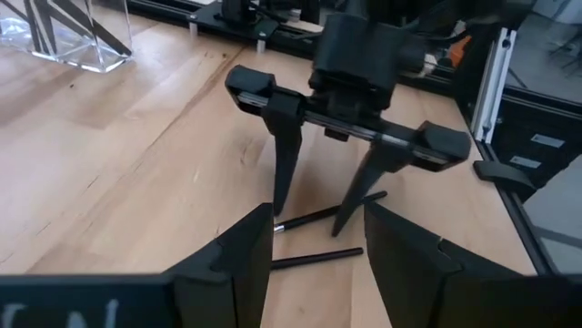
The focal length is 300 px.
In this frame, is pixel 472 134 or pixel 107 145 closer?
pixel 107 145

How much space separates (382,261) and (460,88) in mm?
443

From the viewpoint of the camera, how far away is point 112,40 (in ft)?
1.096

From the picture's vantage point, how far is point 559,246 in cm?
141.8

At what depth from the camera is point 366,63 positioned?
159 millimetres

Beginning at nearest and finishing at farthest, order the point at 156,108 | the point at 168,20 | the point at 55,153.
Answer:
the point at 55,153 < the point at 156,108 < the point at 168,20

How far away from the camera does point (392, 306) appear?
0.273 feet

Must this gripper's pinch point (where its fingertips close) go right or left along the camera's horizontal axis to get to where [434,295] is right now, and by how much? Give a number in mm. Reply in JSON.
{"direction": "right", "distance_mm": 20}

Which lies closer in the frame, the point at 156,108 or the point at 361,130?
the point at 361,130

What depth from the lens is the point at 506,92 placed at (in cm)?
45.6

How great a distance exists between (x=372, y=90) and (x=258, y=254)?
14.1 centimetres

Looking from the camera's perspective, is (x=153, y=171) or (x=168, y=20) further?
(x=168, y=20)

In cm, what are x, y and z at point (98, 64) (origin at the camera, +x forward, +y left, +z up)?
(33.3, 22.3, 11.7)

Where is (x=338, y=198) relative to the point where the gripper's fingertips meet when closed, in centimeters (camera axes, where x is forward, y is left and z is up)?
(14.4, -2.9, -0.8)

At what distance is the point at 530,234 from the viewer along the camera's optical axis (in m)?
0.264

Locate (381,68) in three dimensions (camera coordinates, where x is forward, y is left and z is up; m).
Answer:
(0.158, -0.047, 0.052)

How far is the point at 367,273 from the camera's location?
0.205 metres

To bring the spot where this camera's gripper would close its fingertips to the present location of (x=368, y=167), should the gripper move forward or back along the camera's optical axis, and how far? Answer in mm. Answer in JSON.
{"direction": "forward", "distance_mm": 92}

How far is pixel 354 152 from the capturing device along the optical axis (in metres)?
0.305

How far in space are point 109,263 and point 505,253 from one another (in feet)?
0.967

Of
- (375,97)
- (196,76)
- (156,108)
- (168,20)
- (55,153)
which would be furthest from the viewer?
(168,20)

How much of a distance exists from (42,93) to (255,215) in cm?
31.0

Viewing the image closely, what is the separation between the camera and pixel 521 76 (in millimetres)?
3171

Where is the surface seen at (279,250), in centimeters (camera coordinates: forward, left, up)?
(20.6, 1.0, -5.8)

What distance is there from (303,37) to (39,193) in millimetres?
378

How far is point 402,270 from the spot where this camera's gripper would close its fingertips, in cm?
3.9

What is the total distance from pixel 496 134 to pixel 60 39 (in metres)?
0.597
